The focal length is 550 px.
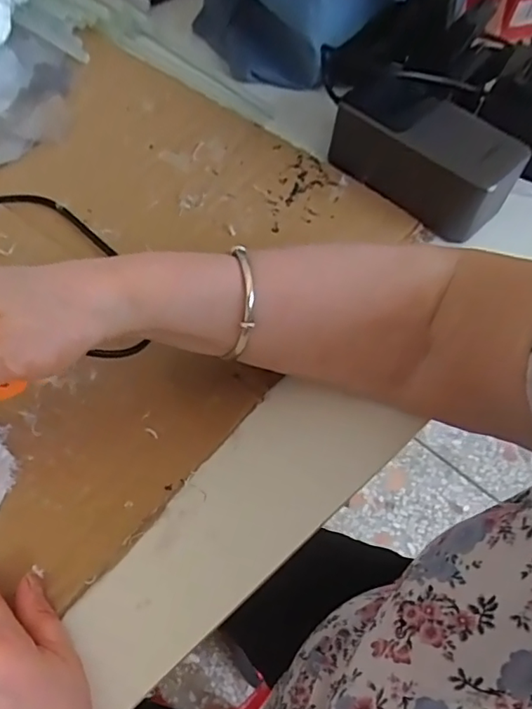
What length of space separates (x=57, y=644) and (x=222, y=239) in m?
0.31

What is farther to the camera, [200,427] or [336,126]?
[336,126]

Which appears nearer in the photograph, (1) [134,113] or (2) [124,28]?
(1) [134,113]

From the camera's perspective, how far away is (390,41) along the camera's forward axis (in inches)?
20.38

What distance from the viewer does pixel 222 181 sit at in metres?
0.48

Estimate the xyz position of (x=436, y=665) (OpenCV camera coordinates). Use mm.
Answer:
(81, 148, 245)

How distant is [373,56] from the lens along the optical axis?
52.5 cm

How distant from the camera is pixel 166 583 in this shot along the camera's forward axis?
29.5 cm

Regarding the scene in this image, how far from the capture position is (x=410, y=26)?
1.669 ft

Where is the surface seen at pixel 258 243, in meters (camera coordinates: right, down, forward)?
(-0.010, -0.074, 0.456)

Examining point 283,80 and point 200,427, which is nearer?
point 200,427

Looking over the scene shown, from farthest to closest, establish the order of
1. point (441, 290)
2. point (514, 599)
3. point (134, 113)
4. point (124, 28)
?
1. point (124, 28)
2. point (134, 113)
3. point (441, 290)
4. point (514, 599)

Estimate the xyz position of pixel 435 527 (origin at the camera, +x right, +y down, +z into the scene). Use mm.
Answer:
(346, 369, 1144)

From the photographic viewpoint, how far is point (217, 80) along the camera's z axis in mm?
561

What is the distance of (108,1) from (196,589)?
0.53 meters

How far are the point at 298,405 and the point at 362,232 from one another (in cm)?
15.7

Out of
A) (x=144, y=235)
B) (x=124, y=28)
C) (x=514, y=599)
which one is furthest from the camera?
(x=124, y=28)

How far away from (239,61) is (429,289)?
34.0 cm

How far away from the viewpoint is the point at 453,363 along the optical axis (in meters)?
0.34

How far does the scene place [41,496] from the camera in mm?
312

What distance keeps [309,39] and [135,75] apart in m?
0.15

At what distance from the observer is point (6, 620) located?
9.31 inches

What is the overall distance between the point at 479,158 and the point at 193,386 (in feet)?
0.80
